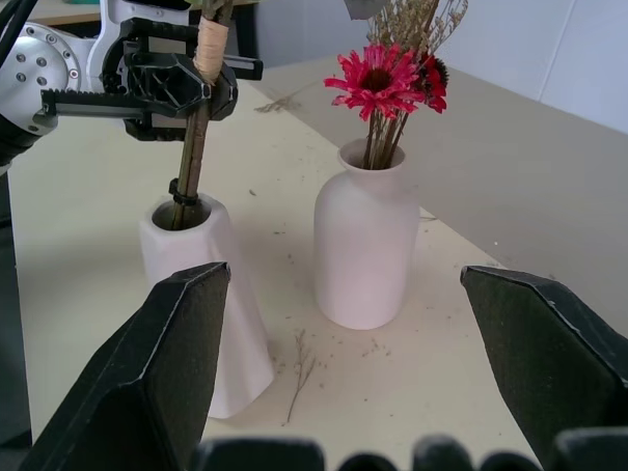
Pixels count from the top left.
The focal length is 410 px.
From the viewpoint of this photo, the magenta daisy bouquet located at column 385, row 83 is 244 mm away.
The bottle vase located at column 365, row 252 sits 282 mm from the camera.
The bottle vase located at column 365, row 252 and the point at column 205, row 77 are 158 mm apart.
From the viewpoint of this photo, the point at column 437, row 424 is 275 mm away.
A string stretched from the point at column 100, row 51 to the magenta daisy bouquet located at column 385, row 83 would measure 162 mm.
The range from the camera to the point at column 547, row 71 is 659 mm.
